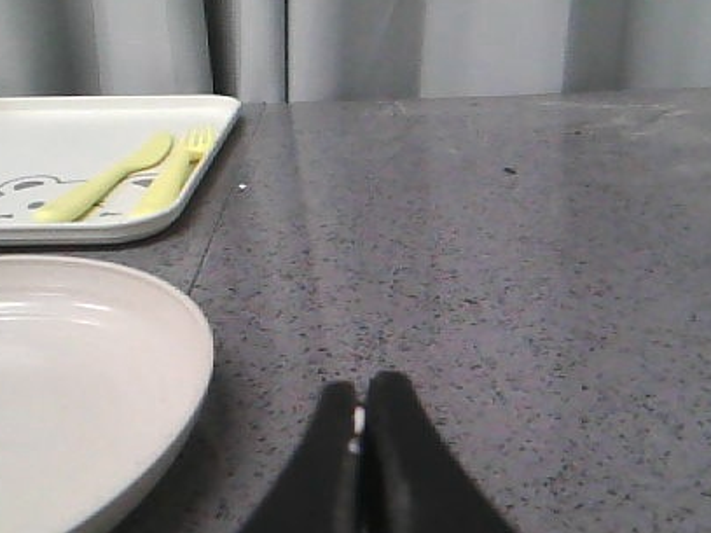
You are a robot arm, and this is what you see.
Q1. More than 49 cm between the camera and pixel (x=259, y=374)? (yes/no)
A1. No.

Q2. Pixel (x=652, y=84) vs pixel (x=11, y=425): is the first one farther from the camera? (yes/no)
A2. Yes.

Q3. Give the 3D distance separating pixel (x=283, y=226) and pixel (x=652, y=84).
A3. The distance of pixel (x=283, y=226) from pixel (x=652, y=84) is about 41.4 cm.

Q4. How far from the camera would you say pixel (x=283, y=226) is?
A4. The picture puts pixel (x=283, y=226) at a depth of 46.1 cm.

